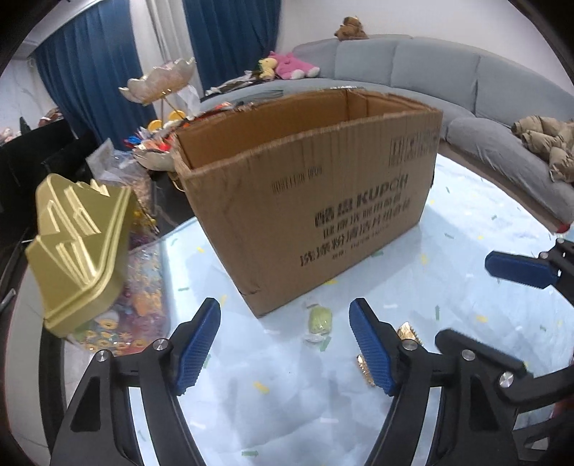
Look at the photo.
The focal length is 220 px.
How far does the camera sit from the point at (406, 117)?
around 12.6 cm
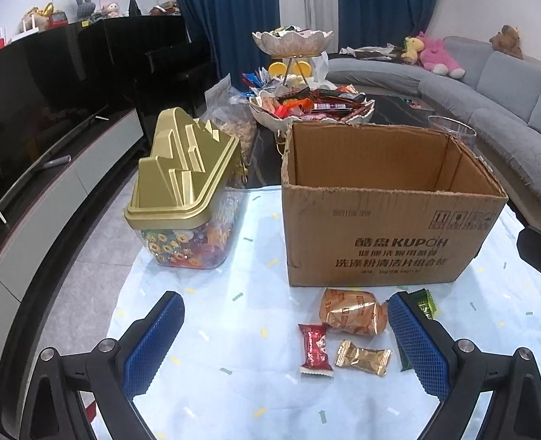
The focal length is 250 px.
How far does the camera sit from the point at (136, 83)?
around 128.7 cm
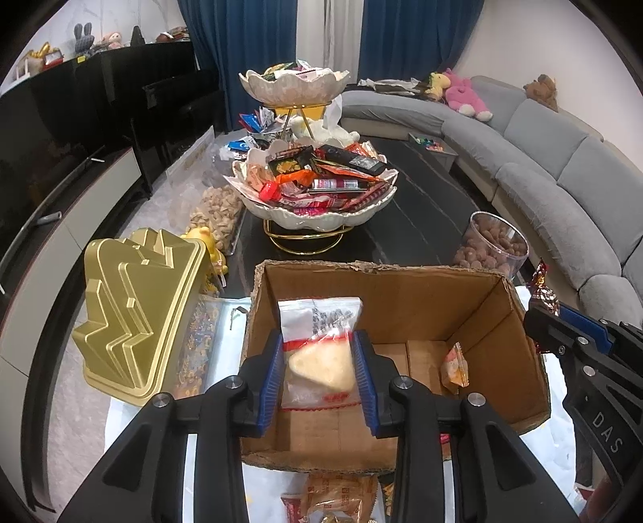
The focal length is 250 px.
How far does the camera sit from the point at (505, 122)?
around 127.3 cm
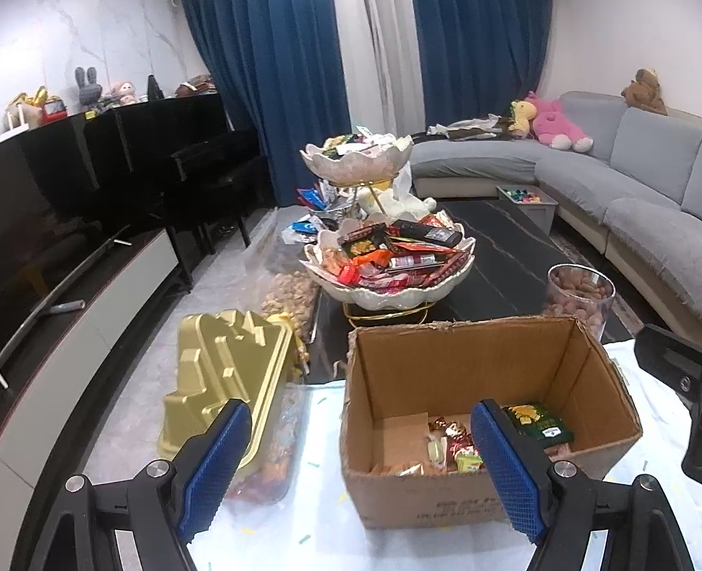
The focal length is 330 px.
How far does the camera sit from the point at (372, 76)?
around 208.9 cm
